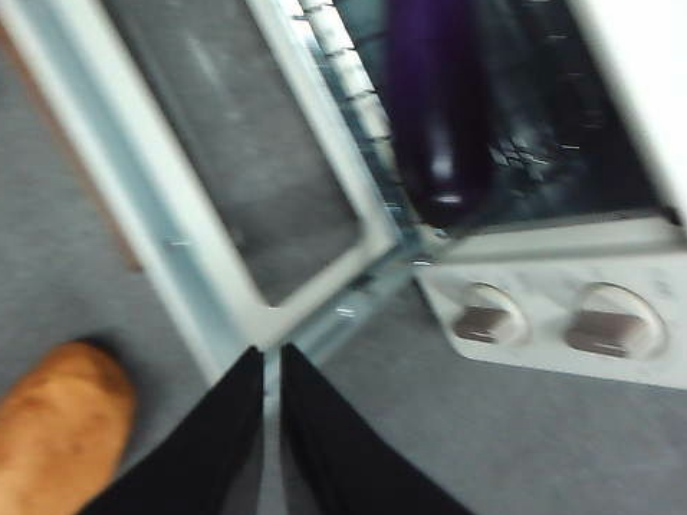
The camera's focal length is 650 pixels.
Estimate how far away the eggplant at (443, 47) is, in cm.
30.0
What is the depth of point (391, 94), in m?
0.329
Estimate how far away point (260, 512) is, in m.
0.361
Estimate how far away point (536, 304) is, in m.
0.317
